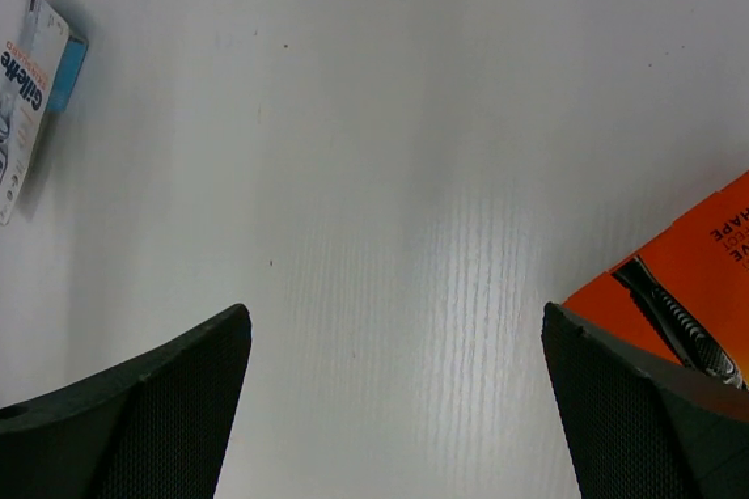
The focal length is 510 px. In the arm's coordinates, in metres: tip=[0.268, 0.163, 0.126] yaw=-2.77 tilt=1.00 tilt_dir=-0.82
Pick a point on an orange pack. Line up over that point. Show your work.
Orange pack: at (718, 296)
Spot straight below the gripper: (514, 294)
Offset right in the picture ≈ 0.086 m
Offset up in the picture ≈ 0.002 m
Picture right, in the arm's axes = (cos(yaw), sin(yaw)) = (cos(-2.77), sin(-2.77)) = (-0.932, -0.363)
Picture up, in the arm's axes = (-sin(yaw), cos(yaw)) = (0.363, -0.932)
Move = offset right × picture right + offset up × picture up = 0.086 × (-0.932, -0.363) + 0.002 × (0.363, -0.932) = (-0.079, -0.033) m
New position = tip + move = (0.268, 0.163) + (-0.079, -0.033) = (0.189, 0.130) m
Length of the move = √((-0.079)² + (-0.033)²) = 0.086 m
Lined up before moving (within 0.02 m)? 0.086 ≥ 0.02, so no
